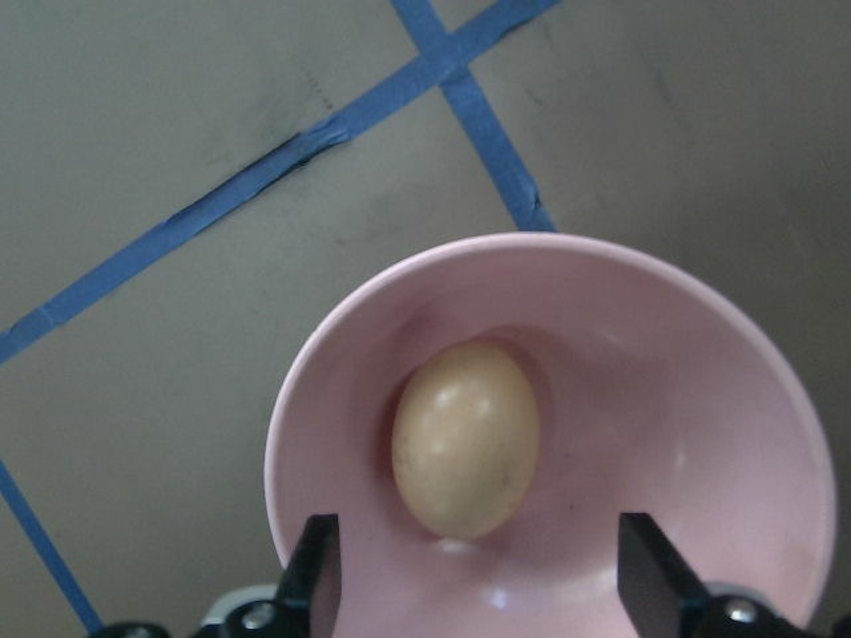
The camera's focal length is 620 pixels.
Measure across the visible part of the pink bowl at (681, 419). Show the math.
True size: about 12.9 cm
Edge pixels: (269, 435), (822, 435)
Size in pixels = 822 - 269 = 553 px
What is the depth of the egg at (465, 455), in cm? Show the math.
True size: about 5.6 cm
Edge pixels: (465, 343), (465, 538)
Size in pixels = 538 - 343 = 195 px
Depth = focal length * true size / size in pixels = 620 * 5.6 / 195 = 17.8 cm
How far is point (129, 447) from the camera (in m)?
0.24
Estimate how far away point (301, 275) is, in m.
0.21
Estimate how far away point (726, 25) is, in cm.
16.8
